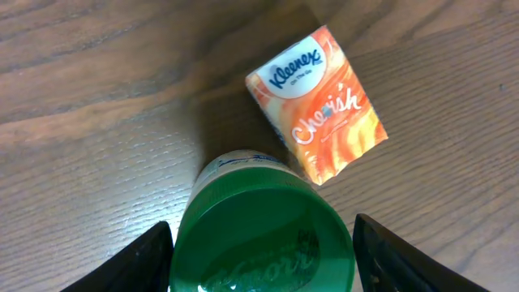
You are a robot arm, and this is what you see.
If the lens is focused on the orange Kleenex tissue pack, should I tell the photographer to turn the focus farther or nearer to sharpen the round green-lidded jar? nearer
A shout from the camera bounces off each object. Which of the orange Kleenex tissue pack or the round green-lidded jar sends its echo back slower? the orange Kleenex tissue pack
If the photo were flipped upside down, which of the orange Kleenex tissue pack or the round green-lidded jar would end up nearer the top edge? the round green-lidded jar
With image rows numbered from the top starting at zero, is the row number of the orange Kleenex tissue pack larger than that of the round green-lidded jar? no
